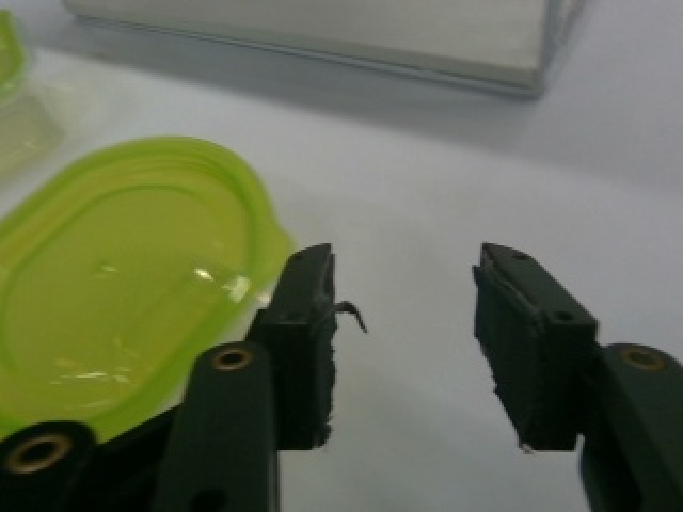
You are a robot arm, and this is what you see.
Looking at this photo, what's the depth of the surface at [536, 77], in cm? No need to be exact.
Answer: Close to 21 centimetres.
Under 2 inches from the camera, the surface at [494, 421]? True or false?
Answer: False
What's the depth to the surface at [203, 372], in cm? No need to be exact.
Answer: Around 7 centimetres.
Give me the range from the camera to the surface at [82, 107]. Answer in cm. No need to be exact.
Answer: Maybe 32 centimetres.
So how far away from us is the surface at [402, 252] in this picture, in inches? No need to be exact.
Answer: Roughly 8 inches from the viewpoint.
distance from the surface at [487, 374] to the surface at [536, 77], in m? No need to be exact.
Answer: It's about 0.14 metres.
